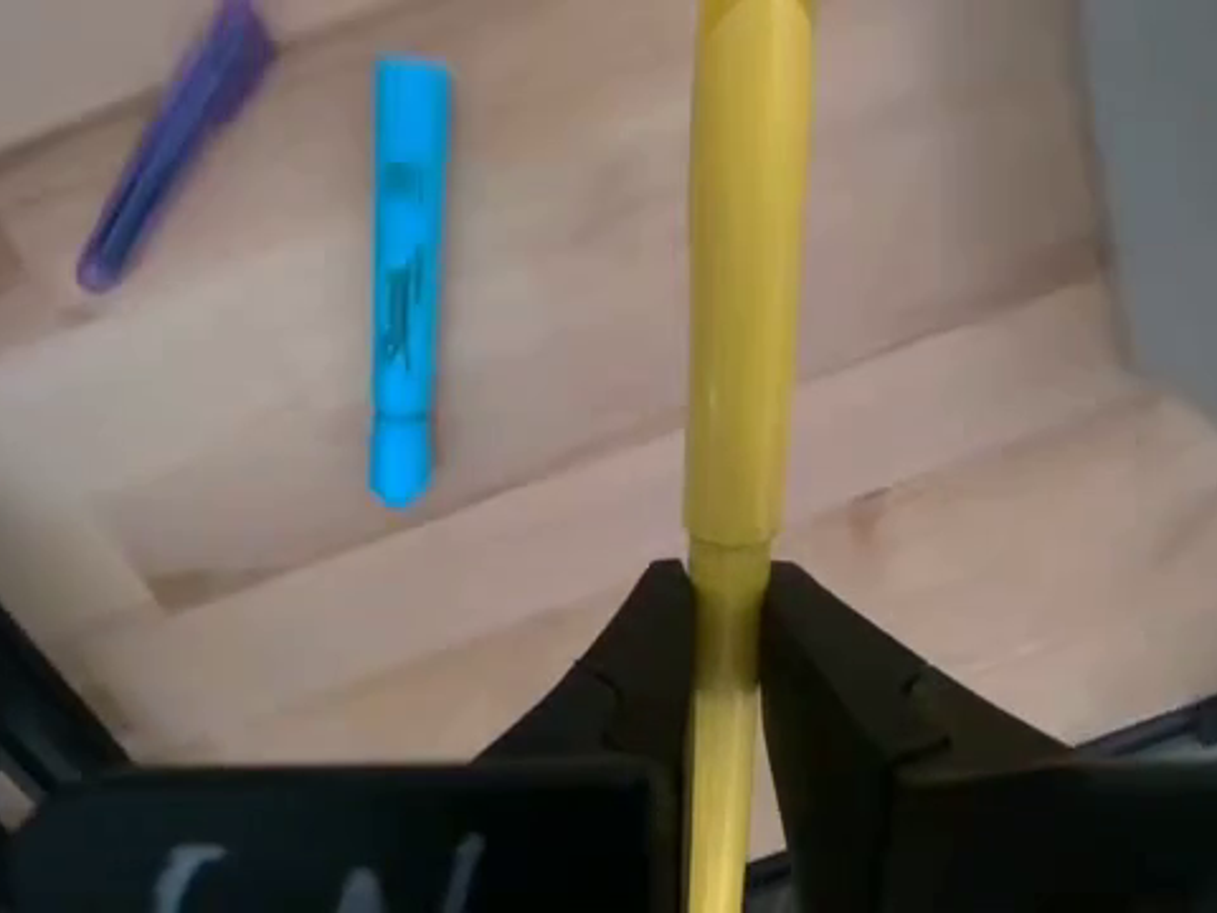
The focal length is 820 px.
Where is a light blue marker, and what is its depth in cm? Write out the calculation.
Location: (409, 275)
Edge pixels: (406, 508), (413, 62)
Size in the image = √((413 − 406)² + (508 − 62)²) = 446 px
Real size ≈ 12.0 cm
Distance = focal length × real size / size in the image = 820 × 12.0 / 446 = 22.1 cm
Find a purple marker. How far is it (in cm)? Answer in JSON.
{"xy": [178, 140], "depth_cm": 20.4}
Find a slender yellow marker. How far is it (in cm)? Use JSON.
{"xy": [744, 356], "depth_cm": 8.0}
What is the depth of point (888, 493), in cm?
27.7
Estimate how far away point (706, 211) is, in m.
0.078
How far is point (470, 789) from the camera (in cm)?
3.5
